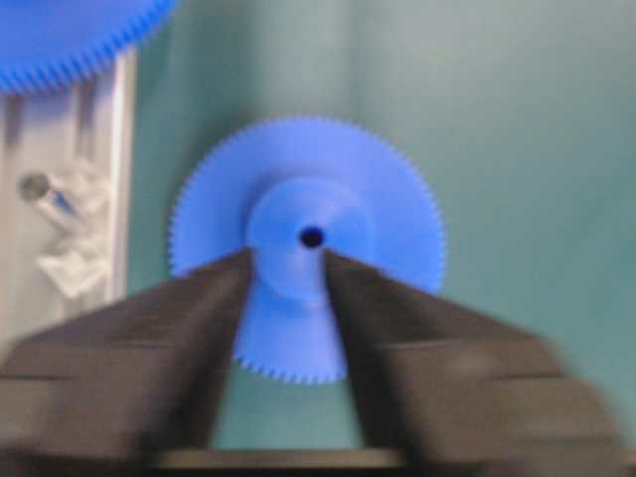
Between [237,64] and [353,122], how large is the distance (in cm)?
6.1

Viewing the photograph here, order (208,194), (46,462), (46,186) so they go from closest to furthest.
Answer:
1. (46,462)
2. (46,186)
3. (208,194)

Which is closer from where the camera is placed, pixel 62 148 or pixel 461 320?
pixel 461 320

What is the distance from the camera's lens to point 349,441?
25.0cm

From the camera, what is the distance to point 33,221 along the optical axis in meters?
0.253

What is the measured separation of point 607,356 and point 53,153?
232mm

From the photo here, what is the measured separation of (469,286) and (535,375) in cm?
3.3

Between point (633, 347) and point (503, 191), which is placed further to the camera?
point (503, 191)

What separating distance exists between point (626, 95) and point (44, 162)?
272 millimetres

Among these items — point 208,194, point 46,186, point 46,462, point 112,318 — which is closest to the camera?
point 46,462

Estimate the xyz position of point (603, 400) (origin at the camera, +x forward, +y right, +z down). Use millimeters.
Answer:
(94, 44, 25)

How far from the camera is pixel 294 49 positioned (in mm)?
302

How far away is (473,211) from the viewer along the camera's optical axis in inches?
11.10

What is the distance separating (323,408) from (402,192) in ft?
0.309

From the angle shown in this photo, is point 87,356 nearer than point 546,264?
Yes

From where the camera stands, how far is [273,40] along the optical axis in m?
0.302

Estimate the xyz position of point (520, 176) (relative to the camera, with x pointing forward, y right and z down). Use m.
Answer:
(0.289, 0.098, -0.027)

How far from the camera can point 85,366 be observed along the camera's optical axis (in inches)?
4.13

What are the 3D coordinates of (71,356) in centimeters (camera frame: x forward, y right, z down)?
(10.2, -3.8, 2.0)

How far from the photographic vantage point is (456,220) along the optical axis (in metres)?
0.280

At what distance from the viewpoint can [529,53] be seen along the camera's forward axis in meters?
0.311

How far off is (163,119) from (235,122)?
0.032 metres

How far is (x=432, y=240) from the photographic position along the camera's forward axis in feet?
0.859
